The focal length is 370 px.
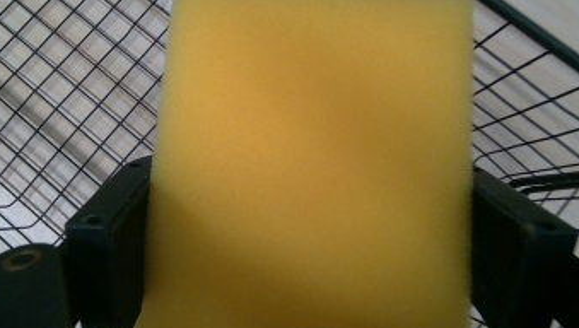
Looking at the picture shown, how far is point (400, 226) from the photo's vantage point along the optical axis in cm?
7.6

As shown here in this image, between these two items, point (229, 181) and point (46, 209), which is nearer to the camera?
point (229, 181)

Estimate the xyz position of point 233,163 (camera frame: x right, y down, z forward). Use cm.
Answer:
(-1.1, 0.0, 7.5)

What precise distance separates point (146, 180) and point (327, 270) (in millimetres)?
42

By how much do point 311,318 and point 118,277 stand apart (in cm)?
3.7

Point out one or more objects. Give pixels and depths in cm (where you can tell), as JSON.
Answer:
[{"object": "wire basket", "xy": [28, 87]}, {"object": "yellow sponge", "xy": [313, 168], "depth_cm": 7.5}]

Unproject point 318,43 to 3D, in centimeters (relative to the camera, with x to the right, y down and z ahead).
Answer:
(0.6, -2.5, 7.6)

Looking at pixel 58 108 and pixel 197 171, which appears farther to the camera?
pixel 58 108

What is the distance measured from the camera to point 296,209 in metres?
0.07

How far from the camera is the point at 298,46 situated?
0.08 metres

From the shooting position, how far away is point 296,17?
76 millimetres

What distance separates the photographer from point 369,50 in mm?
76

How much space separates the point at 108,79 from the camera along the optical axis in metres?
0.16

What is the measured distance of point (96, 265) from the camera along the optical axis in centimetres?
6.2

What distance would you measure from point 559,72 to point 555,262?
0.15m

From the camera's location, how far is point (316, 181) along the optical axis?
0.247 feet

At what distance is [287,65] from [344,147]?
2.0 cm
